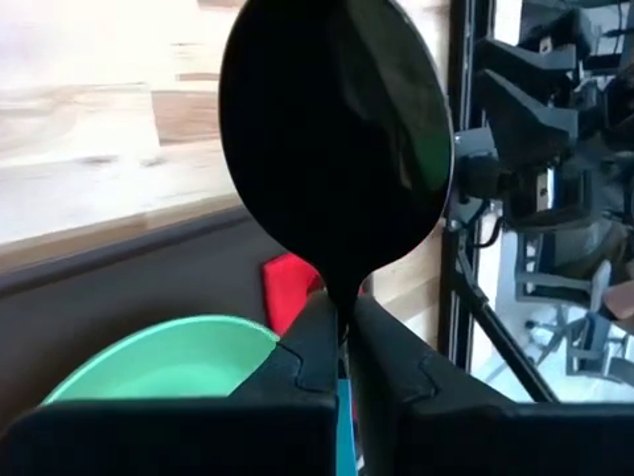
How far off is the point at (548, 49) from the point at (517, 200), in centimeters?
It's about 13.7 cm.
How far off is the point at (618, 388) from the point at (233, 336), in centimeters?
It's about 380.9 cm.
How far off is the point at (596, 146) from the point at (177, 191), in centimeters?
It's about 31.5 cm.
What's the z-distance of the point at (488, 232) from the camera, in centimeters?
It's about 63.0 cm away.
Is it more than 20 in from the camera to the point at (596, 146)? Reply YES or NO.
NO
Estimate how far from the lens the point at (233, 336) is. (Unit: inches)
It's about 13.4 in away.
